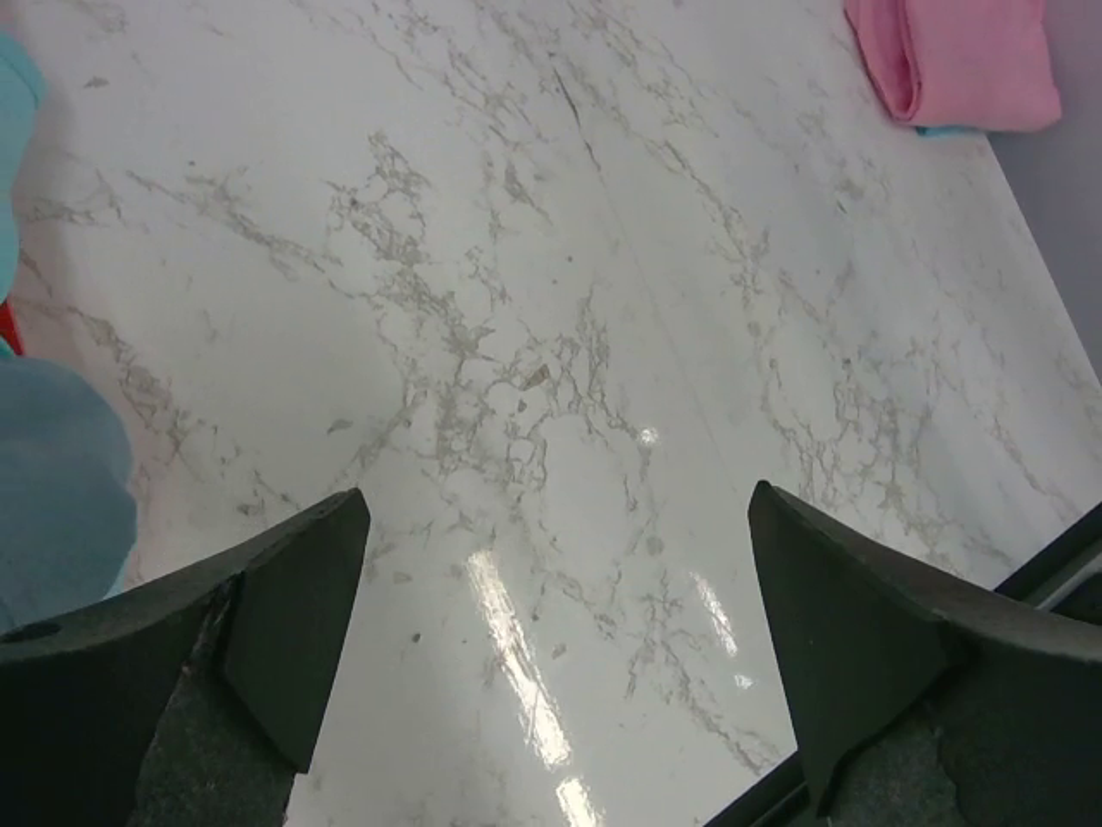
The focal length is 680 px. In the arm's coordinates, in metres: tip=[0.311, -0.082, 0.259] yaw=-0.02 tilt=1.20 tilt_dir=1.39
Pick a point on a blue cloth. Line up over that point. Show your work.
Blue cloth: pixel (66, 503)
Going straight down, the gripper lands at: (385, 568)
Gap right in the picture: about -0.110 m
Gap up in the picture: about 0.004 m
Picture right, in the arm's axes = (cos(yaw), sin(yaw)) = (cos(-0.02), sin(-0.02)) = (1.000, -0.020)
Picture up, in the arm's axes = (-sin(yaw), cos(yaw)) = (0.020, 1.000)
Move = gap right * picture right + gap up * picture up = -0.110 * (1.000, -0.020) + 0.004 * (0.020, 1.000) = (-0.110, 0.006) m
New position = tip + move = (0.311, -0.082) + (-0.110, 0.006) = (0.201, -0.076) m
Length of the move = sqrt((-0.110)^2 + 0.006^2) = 0.110 m
Lined up already (within 0.02 m)? 0.110 >= 0.02, so no
